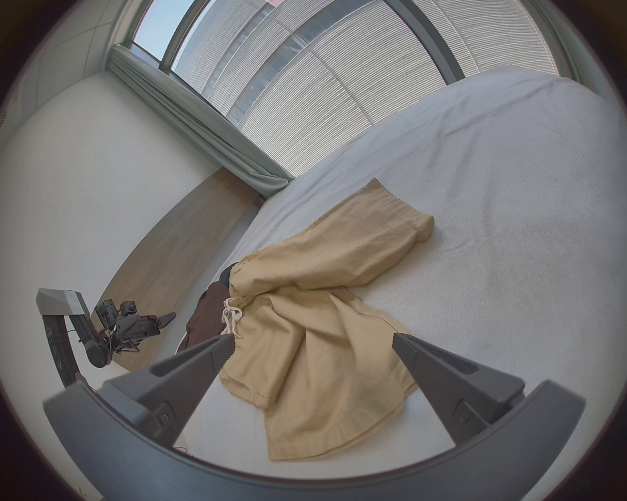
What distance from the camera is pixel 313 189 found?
65.6 centimetres

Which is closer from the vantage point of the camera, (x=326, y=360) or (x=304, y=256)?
(x=326, y=360)

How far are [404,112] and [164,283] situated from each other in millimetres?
1491

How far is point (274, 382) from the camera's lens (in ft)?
0.597

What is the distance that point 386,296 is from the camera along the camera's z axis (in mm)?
178

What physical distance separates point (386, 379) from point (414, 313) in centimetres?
6.7

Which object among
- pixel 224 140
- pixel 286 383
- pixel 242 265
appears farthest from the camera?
pixel 224 140

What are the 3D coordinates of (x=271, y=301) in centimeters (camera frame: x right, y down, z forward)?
(-6.7, 8.3, 27.1)

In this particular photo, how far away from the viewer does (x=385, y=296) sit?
0.588ft

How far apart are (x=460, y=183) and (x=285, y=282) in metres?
0.315

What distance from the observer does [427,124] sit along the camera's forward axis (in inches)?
14.60

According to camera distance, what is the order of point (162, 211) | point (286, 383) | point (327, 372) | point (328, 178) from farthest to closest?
point (162, 211) → point (328, 178) → point (286, 383) → point (327, 372)

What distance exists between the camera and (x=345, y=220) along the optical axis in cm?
32.1

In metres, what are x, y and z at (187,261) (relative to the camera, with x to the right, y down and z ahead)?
(-0.727, 0.062, 0.848)

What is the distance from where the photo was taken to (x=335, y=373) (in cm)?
15.8

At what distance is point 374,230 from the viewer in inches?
9.65

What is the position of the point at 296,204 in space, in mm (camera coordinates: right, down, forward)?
(-65, -187, 666)

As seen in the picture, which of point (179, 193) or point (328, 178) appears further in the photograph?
point (179, 193)

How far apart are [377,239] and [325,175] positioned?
1.951 feet

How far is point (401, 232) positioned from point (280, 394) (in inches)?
10.19

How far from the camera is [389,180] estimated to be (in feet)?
1.066

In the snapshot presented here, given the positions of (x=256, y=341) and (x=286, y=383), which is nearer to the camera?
(x=286, y=383)

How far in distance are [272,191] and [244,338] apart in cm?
115.5
